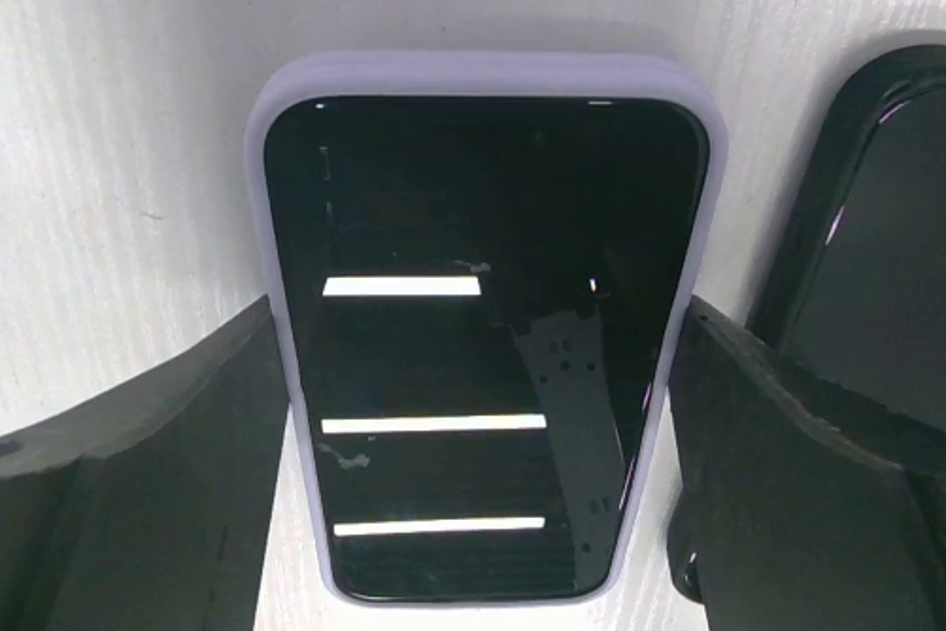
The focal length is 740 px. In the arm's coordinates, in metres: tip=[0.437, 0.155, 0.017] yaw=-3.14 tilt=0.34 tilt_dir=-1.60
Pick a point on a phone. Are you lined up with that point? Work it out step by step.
Phone: pixel (482, 220)
Going straight down, the gripper lands at: (484, 306)
Gap right in the image ≈ 0.000 m
Gap up in the image ≈ 0.029 m
Image right, in the arm's axes = (cos(yaw), sin(yaw)) = (cos(-3.14), sin(-3.14)) = (-1.000, -0.002)
Image up, in the arm's axes = (-sin(yaw), cos(yaw)) = (0.002, -1.000)
Move = gap right × image right + gap up × image up = 0.000 × (-1.000, -0.002) + 0.029 × (0.002, -1.000) = (0.000, -0.029) m
Target = tip + move = (0.437, 0.155) + (0.000, -0.029) = (0.437, 0.126) m
Length of the move = √(0.000² + (-0.029)²) = 0.029 m
Lined up (within 0.02 m)? 0.029 ≥ 0.02, so no
